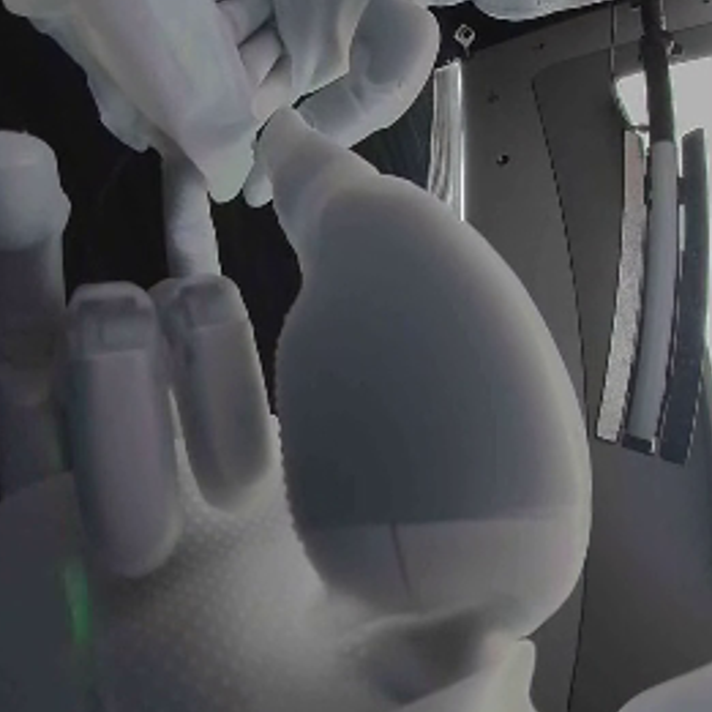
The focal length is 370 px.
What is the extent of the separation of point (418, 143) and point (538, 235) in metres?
0.75

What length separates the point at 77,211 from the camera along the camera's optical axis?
40.6cm

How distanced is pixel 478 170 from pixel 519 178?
0.25 metres

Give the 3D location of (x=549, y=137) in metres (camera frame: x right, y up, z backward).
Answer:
(1.126, 0.890, -1.783)

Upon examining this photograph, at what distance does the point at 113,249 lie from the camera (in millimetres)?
467

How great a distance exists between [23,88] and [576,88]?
8.385 feet

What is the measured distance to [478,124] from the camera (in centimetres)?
208.7

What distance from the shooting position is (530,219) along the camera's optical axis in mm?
1669

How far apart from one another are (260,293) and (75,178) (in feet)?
1.45

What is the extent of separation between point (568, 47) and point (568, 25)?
0.27 m

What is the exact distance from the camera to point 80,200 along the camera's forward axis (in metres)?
0.41

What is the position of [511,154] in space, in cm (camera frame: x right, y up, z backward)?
(91.1, 84.8, -187.1)

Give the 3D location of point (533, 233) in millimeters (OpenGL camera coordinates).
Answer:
(857, 421, -1633)

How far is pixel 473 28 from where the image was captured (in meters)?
2.27

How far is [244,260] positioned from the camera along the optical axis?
2.417 feet

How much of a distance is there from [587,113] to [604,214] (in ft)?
2.01

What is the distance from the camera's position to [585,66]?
5.985 feet

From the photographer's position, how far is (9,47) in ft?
0.88
